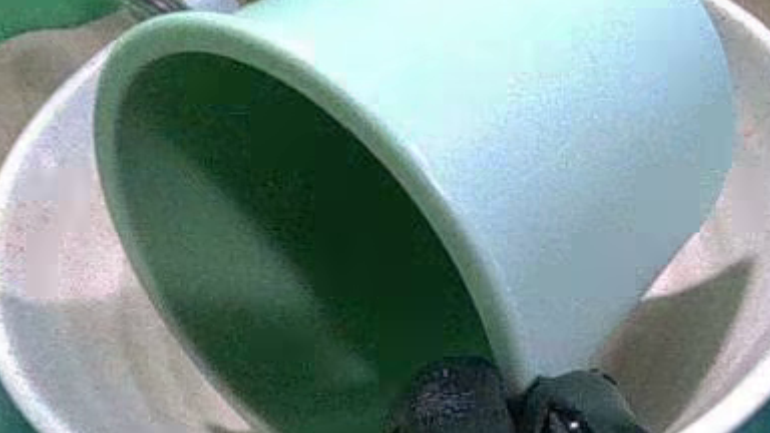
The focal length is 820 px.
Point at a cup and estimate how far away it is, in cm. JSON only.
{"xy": [450, 147], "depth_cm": 9.3}
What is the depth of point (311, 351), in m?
0.153
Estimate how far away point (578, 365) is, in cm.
10.8
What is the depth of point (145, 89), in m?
0.112
